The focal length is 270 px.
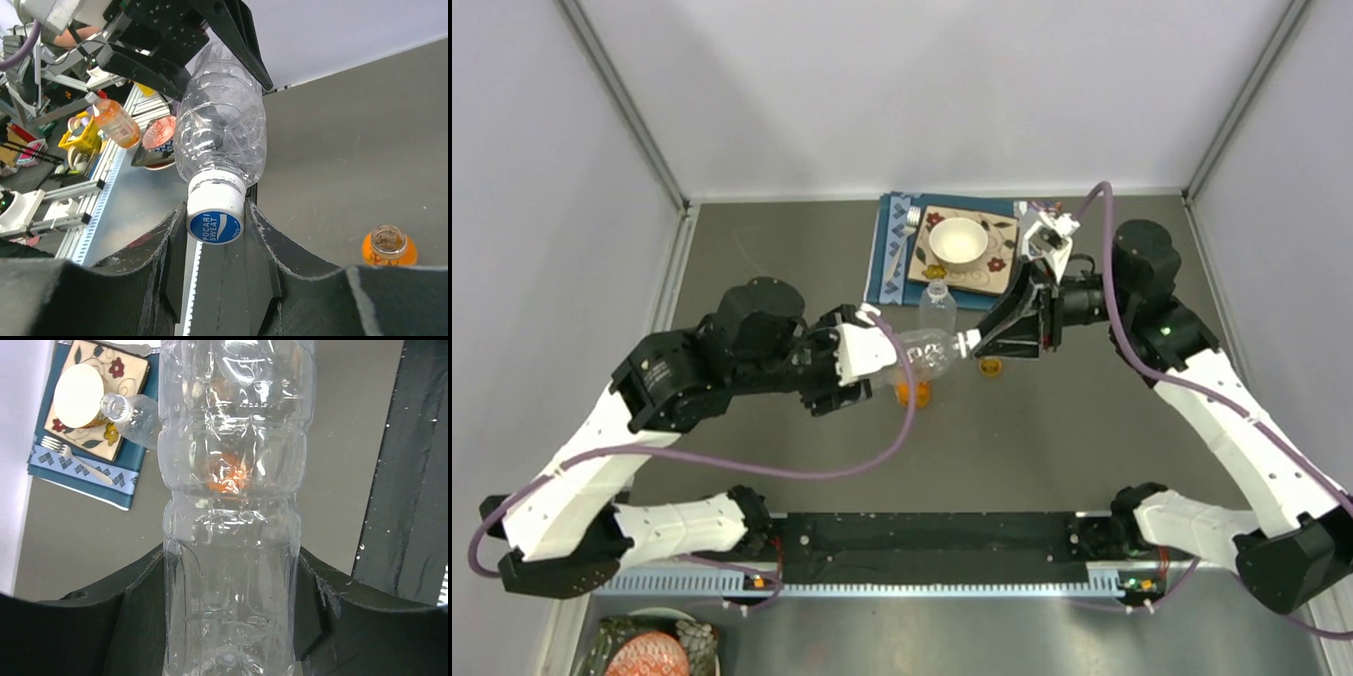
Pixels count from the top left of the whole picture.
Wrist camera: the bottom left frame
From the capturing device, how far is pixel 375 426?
41.1cm

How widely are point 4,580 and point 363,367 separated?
0.87m

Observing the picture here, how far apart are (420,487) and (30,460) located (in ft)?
2.53

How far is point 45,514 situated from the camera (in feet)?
2.03

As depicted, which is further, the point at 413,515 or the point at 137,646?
the point at 413,515

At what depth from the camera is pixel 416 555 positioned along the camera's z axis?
389 mm

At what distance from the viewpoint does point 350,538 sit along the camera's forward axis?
1.382 feet

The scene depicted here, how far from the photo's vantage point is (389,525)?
1.316ft

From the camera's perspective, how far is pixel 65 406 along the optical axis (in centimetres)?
50.3

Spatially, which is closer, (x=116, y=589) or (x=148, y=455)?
(x=116, y=589)

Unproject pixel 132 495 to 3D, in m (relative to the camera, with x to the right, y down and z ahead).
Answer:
(-0.188, -0.026, 0.536)

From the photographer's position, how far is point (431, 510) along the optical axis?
1.256 feet

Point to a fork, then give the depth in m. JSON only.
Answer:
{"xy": [67, 452], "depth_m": 0.591}

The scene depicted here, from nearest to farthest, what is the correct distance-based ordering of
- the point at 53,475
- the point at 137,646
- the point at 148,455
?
1. the point at 137,646
2. the point at 148,455
3. the point at 53,475

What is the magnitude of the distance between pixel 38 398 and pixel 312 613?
775 millimetres

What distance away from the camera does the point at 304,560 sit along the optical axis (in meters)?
0.11

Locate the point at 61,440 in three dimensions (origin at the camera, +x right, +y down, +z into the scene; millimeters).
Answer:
(-362, -146, 589)

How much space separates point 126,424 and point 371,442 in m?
0.35
